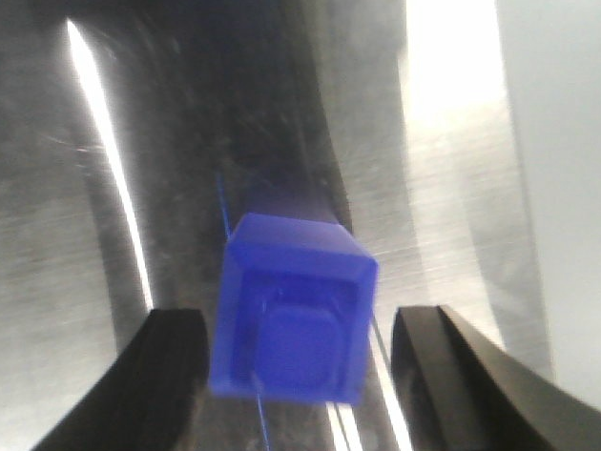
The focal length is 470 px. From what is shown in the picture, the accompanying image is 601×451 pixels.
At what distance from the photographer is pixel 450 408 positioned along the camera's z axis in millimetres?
82

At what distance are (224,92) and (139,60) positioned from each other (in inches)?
1.45

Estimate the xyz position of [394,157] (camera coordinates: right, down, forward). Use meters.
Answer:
(0.040, -0.029, 0.202)

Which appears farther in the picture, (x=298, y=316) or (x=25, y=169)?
(x=25, y=169)

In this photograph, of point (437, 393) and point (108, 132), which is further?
point (108, 132)

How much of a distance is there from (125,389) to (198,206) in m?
0.12

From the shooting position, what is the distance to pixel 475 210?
20.8 centimetres

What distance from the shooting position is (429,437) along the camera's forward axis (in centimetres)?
8.4

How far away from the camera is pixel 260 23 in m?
0.19

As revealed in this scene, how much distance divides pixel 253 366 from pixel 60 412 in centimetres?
12.9

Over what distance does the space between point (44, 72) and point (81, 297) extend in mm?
94

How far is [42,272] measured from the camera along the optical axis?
203mm

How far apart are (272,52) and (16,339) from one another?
16.4 centimetres

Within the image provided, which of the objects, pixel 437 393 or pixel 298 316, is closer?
pixel 437 393

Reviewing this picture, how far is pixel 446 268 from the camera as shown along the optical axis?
0.21 metres

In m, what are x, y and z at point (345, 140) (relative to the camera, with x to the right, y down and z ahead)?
(0.019, -0.036, 0.200)

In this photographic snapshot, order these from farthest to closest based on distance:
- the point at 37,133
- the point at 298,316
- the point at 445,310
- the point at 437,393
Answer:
the point at 37,133 → the point at 298,316 → the point at 445,310 → the point at 437,393

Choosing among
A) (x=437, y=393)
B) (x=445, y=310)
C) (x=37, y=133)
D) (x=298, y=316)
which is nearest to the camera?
(x=437, y=393)

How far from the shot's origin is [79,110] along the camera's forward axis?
195 millimetres

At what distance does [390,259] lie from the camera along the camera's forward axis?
20.9cm

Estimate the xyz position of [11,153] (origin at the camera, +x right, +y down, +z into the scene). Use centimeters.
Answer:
(-11.9, -3.0, 19.6)

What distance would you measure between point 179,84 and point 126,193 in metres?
0.05

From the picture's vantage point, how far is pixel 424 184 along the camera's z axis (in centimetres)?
20.5
